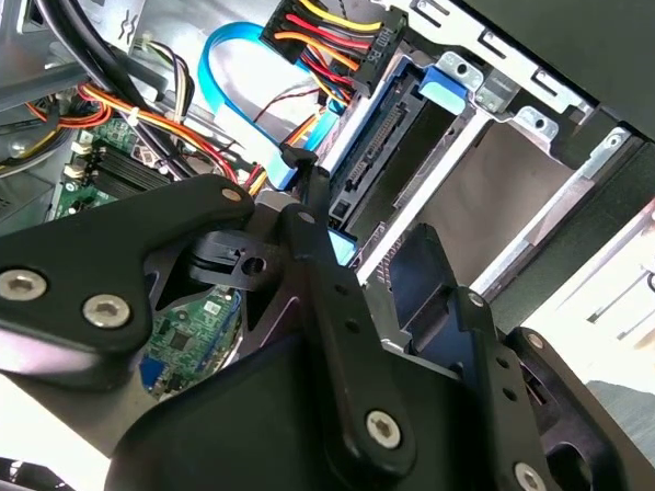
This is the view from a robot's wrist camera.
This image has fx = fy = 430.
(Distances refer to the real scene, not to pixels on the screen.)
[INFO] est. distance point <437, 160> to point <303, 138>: 10.3 centimetres
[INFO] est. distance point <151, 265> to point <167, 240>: 0.6 centimetres
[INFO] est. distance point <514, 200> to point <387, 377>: 15.6 centimetres
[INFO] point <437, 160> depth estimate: 17.1 centimetres
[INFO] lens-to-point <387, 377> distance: 7.4 centimetres
